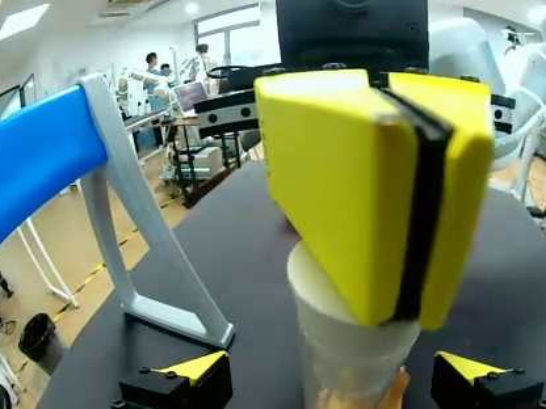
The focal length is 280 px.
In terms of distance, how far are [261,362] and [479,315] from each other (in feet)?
0.829

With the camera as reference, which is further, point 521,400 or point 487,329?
point 487,329

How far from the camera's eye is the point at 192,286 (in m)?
0.234

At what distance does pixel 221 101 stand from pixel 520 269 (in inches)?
17.24

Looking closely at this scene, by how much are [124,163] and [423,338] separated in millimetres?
317

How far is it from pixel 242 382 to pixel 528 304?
36.2 cm

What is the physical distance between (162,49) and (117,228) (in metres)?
4.403

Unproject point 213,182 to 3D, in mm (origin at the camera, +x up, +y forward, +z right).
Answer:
(209, 2538, -553)

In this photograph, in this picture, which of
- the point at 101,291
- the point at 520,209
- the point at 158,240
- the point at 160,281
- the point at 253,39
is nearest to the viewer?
the point at 158,240

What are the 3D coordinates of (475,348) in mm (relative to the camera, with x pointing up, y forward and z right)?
(-143, 202, 206)

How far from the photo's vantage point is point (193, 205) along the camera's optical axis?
2.311m

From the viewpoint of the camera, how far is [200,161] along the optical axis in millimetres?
2548

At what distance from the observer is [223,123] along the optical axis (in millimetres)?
130

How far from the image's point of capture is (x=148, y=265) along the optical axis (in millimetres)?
399

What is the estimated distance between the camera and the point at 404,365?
208 millimetres

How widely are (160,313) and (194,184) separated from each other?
6.950ft

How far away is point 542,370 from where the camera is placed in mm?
147

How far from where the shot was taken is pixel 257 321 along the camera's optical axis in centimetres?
28.4

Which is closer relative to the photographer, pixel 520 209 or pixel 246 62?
pixel 520 209

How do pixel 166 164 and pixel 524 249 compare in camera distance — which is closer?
pixel 524 249

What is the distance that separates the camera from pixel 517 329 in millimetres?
202

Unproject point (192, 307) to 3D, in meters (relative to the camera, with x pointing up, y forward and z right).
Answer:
(-0.092, 0.241, -0.079)

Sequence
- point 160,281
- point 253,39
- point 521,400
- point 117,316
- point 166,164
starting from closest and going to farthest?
point 521,400
point 117,316
point 160,281
point 166,164
point 253,39
